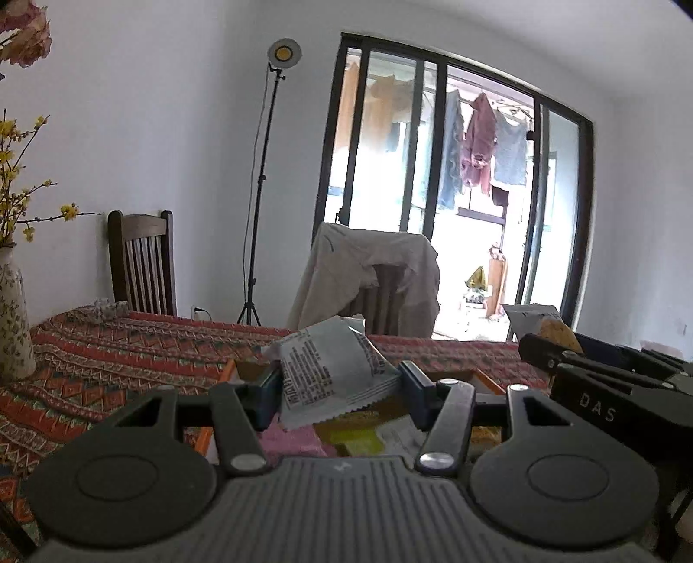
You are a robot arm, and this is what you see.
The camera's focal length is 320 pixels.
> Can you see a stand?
yes
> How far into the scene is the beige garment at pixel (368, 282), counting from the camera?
4.1 feet
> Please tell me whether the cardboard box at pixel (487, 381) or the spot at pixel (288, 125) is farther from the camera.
the spot at pixel (288, 125)
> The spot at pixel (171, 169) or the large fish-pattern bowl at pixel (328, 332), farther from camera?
not in the image
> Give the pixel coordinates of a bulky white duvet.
not in frame
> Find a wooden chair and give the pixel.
(143, 264)
